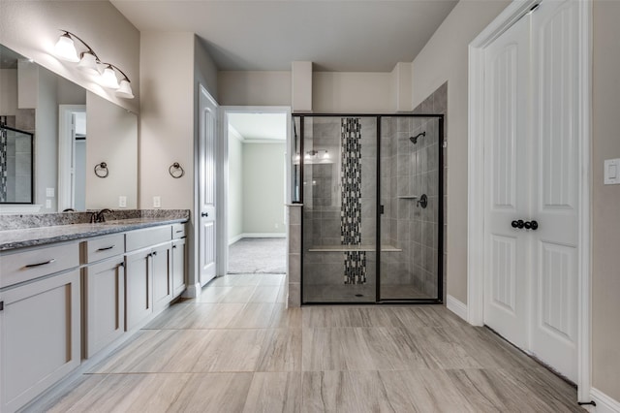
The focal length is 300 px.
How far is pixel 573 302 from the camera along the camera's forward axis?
5.23ft

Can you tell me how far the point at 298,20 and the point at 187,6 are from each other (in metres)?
1.05

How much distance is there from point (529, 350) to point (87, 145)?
360 centimetres

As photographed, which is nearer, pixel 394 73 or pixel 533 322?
pixel 533 322

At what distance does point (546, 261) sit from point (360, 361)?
4.22ft

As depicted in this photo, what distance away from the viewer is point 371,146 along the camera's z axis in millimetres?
3107

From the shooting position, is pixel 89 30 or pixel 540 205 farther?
pixel 89 30

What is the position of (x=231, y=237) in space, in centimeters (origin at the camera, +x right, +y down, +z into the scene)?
(-197, 76, 737)

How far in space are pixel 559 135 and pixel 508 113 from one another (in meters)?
0.49

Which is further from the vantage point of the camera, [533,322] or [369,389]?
[533,322]

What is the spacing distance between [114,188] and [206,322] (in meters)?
1.54

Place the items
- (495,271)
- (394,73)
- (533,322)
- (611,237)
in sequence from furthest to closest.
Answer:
1. (394,73)
2. (495,271)
3. (533,322)
4. (611,237)

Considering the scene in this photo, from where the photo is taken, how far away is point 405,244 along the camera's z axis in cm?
338

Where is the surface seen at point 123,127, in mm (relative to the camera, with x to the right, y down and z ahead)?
(-1815, -769, 2881)

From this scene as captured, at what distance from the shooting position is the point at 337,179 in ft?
10.7

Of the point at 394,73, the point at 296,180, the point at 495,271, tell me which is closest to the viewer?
the point at 495,271

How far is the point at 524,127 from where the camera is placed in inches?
77.4

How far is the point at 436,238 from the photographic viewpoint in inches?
118

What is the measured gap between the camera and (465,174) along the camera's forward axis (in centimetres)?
250

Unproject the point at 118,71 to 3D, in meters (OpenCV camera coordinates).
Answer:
(-1.79, -1.26, 2.76)

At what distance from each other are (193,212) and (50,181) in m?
1.26

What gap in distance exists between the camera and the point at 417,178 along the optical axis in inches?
128

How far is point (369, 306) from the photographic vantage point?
2.90 meters
